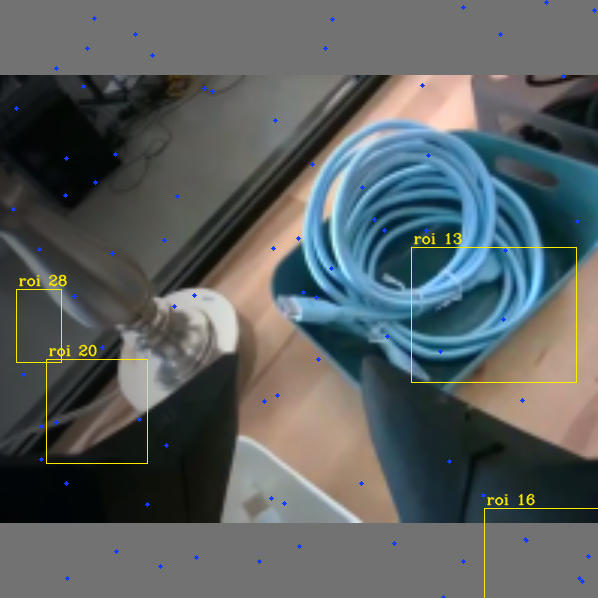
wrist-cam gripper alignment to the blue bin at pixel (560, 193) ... right by 0.190 m and up by 0.033 m
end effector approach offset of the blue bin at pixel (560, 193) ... 0.184 m
